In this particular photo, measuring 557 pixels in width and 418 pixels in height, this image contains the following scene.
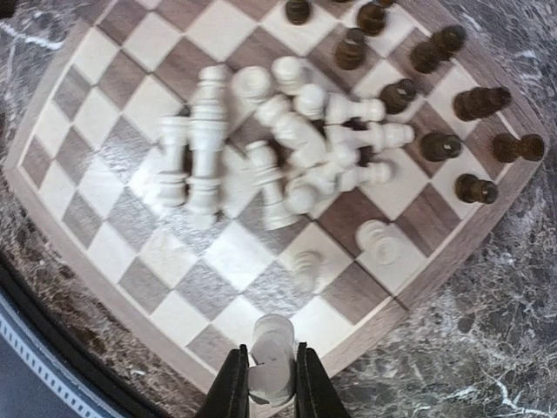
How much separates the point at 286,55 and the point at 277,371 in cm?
14.0

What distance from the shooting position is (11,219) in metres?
0.212

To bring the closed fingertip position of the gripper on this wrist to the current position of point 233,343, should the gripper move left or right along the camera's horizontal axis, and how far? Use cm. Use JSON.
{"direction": "left", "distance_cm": 2.3}

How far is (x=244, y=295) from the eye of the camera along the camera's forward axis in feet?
0.537

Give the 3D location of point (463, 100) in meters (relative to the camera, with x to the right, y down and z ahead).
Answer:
(0.096, -0.054, 0.120)

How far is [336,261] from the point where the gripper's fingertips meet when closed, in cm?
7.3

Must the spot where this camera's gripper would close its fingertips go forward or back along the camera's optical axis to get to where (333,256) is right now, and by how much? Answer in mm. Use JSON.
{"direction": "forward", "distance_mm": 60}

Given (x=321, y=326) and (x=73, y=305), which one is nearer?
(x=321, y=326)

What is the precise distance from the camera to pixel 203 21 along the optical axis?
0.140m

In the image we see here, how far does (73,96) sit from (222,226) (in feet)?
0.435

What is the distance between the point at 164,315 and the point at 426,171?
17.6 cm

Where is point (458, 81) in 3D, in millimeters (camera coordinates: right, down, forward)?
(102, -69, 129)

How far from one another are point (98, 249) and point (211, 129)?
0.113 metres

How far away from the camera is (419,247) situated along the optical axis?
147 millimetres

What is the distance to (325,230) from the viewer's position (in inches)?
5.97

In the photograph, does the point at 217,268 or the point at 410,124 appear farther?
the point at 217,268

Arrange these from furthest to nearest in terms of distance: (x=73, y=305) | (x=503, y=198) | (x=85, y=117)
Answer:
(x=73, y=305), (x=85, y=117), (x=503, y=198)

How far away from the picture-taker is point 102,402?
0.233 m

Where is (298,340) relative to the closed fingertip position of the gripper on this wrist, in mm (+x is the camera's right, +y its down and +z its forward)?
(16, 25, 71)

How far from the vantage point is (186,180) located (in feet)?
0.489

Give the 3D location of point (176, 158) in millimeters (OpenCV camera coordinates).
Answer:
(-47, -25, 143)

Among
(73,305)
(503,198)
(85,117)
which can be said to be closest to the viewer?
(503,198)

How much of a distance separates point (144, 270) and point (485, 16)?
28.4 centimetres

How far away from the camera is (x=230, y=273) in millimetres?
162

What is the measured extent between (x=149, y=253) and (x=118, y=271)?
0.096 ft

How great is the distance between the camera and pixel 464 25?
5.61 inches

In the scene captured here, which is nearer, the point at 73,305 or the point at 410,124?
the point at 410,124
